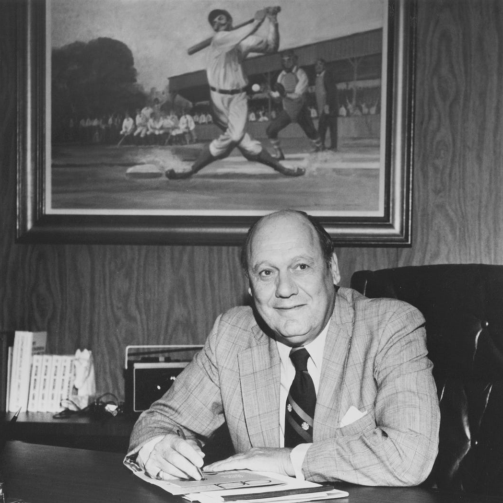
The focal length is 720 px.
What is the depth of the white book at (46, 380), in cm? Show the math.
Edge pixels: (48, 354), (44, 412)
Physical size ~ 22.7 cm
Size in the image = sqrt((48 - 44)**2 + (412 - 354)**2) = 58 px
Distance = focal length * physical size / size in the image = 720 * 22.7 / 58 = 281.8 cm
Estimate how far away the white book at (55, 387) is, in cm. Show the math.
Edge pixels: (59, 355), (53, 412)
Physical size ~ 22.6 cm
Size in the image = sqrt((59 - 53)**2 + (412 - 355)**2) = 57 px
Distance = focal length * physical size / size in the image = 720 * 22.6 / 57 = 285.5 cm
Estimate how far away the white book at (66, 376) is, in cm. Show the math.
Edge pixels: (69, 355), (66, 399)
Physical size ~ 17.5 cm
Size in the image = sqrt((69 - 66)**2 + (399 - 355)**2) = 44 px
Distance = focal length * physical size / size in the image = 720 * 17.5 / 44 = 286.4 cm
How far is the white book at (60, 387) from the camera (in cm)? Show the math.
Edge pixels: (61, 355), (57, 411)
Physical size ~ 22.0 cm
Size in the image = sqrt((61 - 57)**2 + (411 - 355)**2) = 56 px
Distance = focal length * physical size / size in the image = 720 * 22.0 / 56 = 282.9 cm
